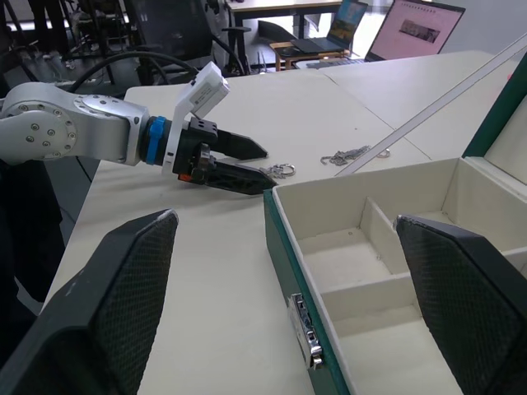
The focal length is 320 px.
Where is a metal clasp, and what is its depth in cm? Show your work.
Position in the image: (306, 335)
Opposite edges: (293, 295), (317, 368)
Apparent size = sqrt((317 - 293)**2 + (368 - 295)**2) = 77 px
True size ~ 3.6 cm
Distance = focal length * true size / apparent size = 320 * 3.6 / 77 = 15.0 cm
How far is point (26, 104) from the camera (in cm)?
26.4
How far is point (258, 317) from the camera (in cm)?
22.3
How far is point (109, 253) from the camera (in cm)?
6.8
